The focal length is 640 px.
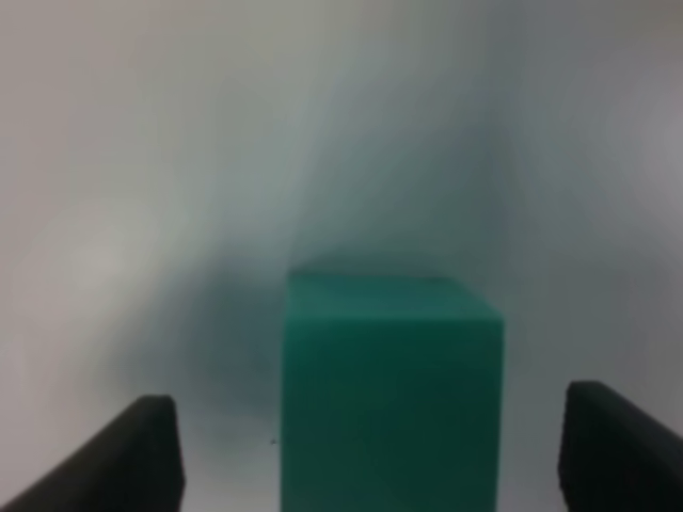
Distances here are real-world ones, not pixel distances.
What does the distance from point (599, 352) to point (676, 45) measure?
2.58 inches

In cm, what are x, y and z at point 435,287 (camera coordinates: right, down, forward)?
(2.0, 0.5, 13.0)

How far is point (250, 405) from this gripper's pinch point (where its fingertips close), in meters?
0.030

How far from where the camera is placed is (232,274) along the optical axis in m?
0.134

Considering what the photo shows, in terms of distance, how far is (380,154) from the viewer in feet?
0.433

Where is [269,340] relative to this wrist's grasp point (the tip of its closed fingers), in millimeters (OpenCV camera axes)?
(-20, -13, 18)

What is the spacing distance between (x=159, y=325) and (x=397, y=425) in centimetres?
5.8

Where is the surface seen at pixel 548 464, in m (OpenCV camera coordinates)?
(0.046, 0.045, 0.144)

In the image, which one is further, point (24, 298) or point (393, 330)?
point (24, 298)

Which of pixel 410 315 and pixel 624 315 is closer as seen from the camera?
pixel 410 315

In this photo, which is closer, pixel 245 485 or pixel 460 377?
pixel 460 377

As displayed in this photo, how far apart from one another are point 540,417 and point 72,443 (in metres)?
0.101

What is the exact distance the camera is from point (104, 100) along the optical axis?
5.02 inches

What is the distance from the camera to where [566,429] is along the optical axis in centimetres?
11.9

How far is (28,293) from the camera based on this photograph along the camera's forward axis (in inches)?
5.21

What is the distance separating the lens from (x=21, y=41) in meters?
0.126

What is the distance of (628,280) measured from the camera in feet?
0.453

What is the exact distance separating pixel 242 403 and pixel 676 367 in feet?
0.309

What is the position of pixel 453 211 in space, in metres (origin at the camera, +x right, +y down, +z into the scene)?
(0.024, -0.010, 0.135)

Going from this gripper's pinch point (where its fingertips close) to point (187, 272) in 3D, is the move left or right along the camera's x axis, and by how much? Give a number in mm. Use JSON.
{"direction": "left", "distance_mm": 36}

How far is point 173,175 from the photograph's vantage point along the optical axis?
0.130m

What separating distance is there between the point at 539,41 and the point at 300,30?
4.8cm

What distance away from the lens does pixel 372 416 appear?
103mm
